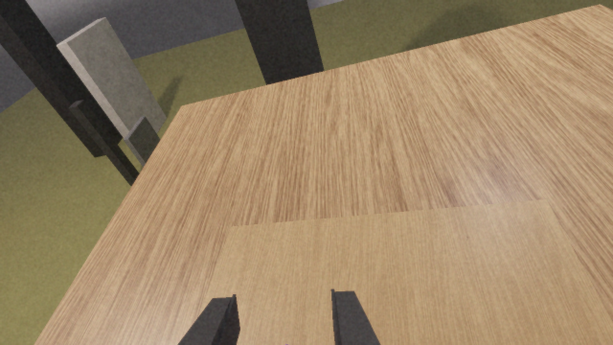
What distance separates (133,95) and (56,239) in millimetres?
1098

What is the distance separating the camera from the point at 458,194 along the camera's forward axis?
0.378 m

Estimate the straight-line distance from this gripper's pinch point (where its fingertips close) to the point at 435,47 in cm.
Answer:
67.4

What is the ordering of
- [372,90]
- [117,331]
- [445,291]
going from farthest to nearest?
[372,90] > [117,331] > [445,291]

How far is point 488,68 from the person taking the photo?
552 millimetres

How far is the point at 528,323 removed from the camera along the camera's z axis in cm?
26.5

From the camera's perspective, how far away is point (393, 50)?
2732 millimetres

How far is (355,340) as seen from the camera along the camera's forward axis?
7.2 cm

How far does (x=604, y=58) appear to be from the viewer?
1.607ft

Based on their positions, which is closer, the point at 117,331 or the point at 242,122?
the point at 117,331

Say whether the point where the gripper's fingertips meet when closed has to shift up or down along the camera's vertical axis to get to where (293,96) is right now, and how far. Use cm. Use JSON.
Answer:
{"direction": "up", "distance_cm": 18.2}

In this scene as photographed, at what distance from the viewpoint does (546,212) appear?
332 mm

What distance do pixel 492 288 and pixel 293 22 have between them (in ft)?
3.565

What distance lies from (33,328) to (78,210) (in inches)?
32.24

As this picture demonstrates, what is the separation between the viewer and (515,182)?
0.369 meters

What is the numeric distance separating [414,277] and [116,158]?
2.102 meters

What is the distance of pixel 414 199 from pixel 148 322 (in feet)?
1.019

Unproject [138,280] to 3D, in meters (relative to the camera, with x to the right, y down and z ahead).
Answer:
(-0.197, 0.126, 0.408)

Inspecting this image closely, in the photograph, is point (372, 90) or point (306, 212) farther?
point (372, 90)

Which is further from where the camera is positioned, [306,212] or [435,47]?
[435,47]

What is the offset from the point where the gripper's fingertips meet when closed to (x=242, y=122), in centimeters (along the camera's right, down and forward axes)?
(-11.1, -13.0, 54.2)

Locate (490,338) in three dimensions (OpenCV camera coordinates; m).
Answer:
(0.140, 0.126, 0.264)

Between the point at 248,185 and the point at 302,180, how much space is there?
0.080 meters

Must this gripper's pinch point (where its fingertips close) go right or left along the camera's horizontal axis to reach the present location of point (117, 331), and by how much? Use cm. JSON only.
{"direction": "left", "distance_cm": 19.1}

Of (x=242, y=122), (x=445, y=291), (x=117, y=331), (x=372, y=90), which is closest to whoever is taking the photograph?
(x=445, y=291)

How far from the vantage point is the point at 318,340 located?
0.298m

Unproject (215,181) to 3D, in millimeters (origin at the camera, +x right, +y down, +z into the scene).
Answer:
(-135, 14, 518)
